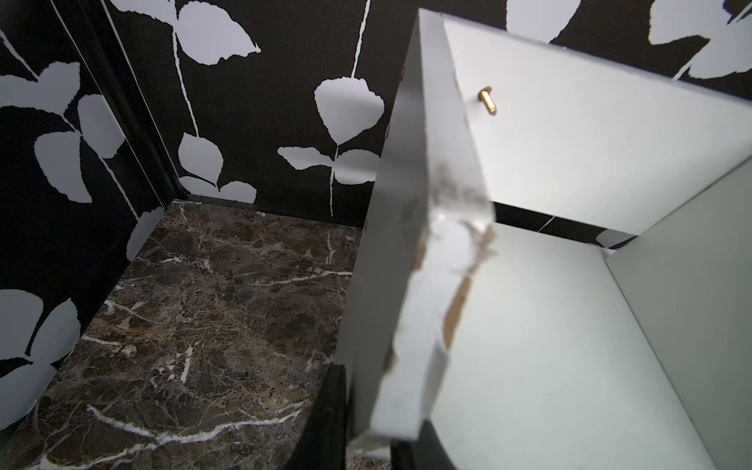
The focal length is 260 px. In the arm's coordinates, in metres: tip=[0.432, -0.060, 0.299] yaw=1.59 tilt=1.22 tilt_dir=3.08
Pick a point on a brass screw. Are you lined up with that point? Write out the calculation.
Brass screw: at (484, 95)
Spot straight below the gripper: (369, 377)
Error right in the picture ≈ 0.046 m
Error up in the picture ≈ 0.106 m
Picture right, in the arm's axes = (cos(yaw), sin(yaw)) = (cos(1.59), sin(1.59)) = (-0.019, 1.000)
Picture up, in the arm's axes = (-sin(yaw), cos(yaw)) = (-1.000, -0.019)
Move = error right × picture right + error up × picture up = 0.046 × (-0.019, 1.000) + 0.106 × (-1.000, -0.019) = (-0.107, 0.044) m
Target = tip + move = (0.432, -0.060) + (-0.107, 0.044) = (0.325, -0.016) m
Length of the move = √((-0.107)² + 0.044²) = 0.116 m
Lined up (within 0.02 m)? 0.116 ≥ 0.02, so no
